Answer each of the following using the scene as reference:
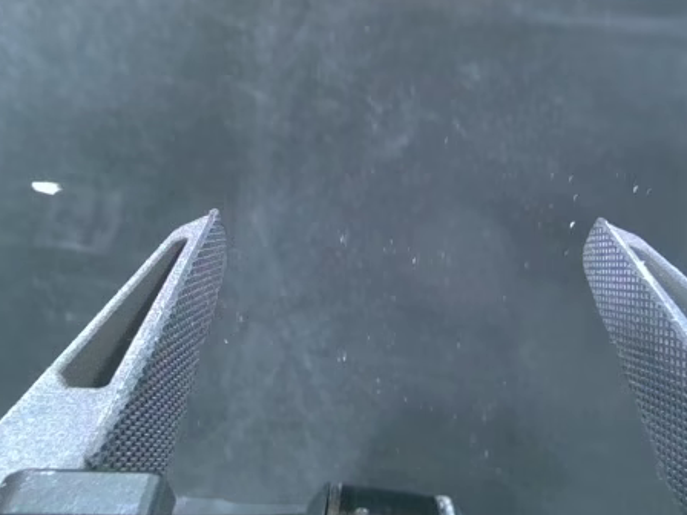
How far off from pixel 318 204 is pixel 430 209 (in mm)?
78

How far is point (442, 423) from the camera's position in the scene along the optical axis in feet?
1.052

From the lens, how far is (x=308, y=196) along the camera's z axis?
35.0cm

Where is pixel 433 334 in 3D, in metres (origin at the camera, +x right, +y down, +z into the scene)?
(0.060, 0.052, 0.331)

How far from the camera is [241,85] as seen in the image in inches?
14.41

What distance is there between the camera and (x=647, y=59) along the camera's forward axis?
1.194 ft

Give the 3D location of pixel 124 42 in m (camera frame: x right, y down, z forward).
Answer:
(-0.161, -0.159, 0.374)

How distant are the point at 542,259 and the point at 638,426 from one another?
0.126 meters

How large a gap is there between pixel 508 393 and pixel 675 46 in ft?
0.961

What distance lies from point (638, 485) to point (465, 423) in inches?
4.66

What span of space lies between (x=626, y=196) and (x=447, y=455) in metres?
0.220

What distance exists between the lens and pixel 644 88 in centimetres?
36.0

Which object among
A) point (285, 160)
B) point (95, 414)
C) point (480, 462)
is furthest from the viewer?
point (285, 160)

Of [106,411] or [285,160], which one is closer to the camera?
[106,411]

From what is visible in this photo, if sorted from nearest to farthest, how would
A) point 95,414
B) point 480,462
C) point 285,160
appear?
1. point 95,414
2. point 480,462
3. point 285,160

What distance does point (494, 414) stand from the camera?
0.320 m

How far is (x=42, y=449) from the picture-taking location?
73mm

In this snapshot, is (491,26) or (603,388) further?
(491,26)

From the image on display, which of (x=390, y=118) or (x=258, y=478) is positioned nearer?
(x=258, y=478)

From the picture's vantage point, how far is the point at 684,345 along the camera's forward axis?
0.288 ft

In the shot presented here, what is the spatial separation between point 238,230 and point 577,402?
255mm

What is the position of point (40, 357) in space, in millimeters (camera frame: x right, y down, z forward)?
(-199, 66, 335)

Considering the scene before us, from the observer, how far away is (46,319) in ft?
1.113
